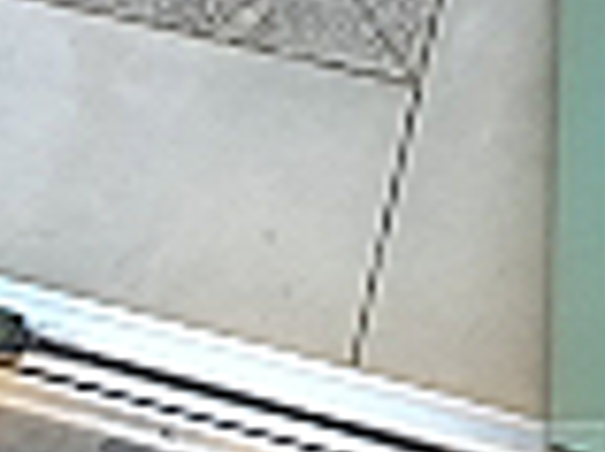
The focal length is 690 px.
The Euclidean distance from the metal threshold at column 264, row 363 to the spot at column 256, row 172 measures 324 mm.
From the viewpoint of this photo, the spot at column 478, row 19 is 1273 mm away.
In camera coordinates, the metal threshold at column 264, row 363 has a depth of 1142 mm.
The segment joining the spot at column 156, row 348 and the spot at column 470, row 440 has a length of 533 mm.
Taking depth into account, the spot at column 287, row 218 and the spot at column 141, row 241 are 248 mm apart.
